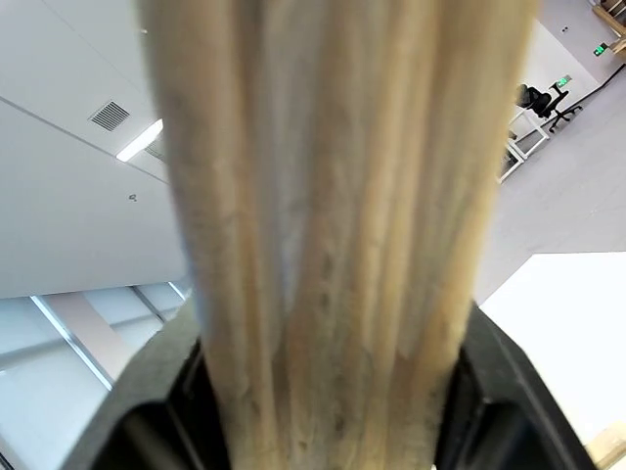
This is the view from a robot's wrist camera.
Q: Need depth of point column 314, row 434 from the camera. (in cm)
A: 6.4 centimetres
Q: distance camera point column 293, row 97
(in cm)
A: 4.0 centimetres
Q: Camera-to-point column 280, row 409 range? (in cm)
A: 6.2 centimetres
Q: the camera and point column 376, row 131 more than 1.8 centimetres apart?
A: Yes
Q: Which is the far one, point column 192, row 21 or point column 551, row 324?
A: Point column 551, row 324
